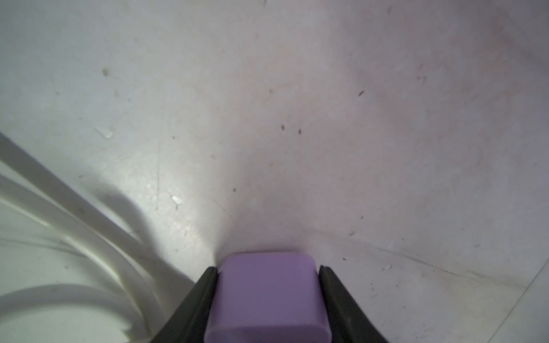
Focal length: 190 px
The distance separating the purple block from the fingertips is 0.020 meters.
